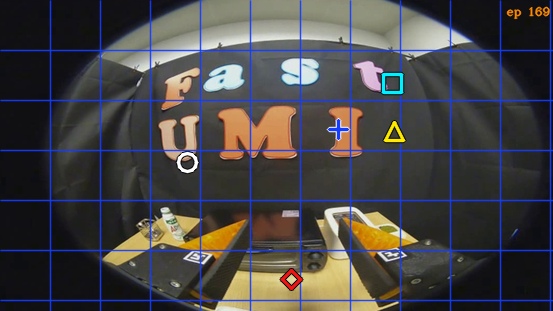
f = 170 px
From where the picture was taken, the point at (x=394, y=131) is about 0.835 m away.
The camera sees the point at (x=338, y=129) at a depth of 0.858 m.
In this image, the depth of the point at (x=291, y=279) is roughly 0.371 m.
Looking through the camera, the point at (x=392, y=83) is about 0.829 m away.
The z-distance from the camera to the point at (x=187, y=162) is 0.957 m.
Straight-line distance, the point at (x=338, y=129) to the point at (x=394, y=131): 0.370 m.
